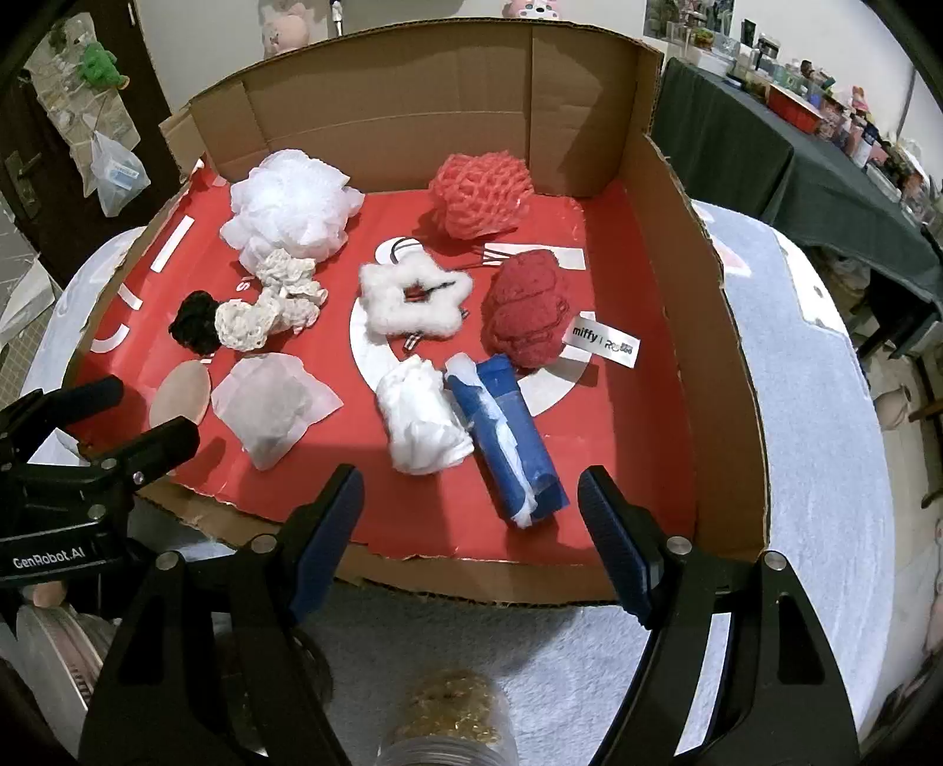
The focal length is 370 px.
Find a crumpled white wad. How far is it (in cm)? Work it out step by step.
Pixel: (421, 418)
Edge pixels: (394, 368), (440, 471)
Size in the image = √((440 - 394)² + (471 - 368)²) = 113 px
True size ≈ 5.0 cm
Distance = focal length × true size / size in the image = 370 × 5.0 / 113 = 16.4 cm
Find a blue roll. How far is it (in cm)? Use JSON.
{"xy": [507, 430], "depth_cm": 14.5}
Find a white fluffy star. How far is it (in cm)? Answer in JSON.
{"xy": [413, 300], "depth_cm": 19.5}
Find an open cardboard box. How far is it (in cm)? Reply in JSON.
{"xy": [678, 247], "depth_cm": 14.1}
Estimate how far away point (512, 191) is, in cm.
20.1
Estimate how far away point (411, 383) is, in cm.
15.8
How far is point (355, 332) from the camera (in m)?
0.193
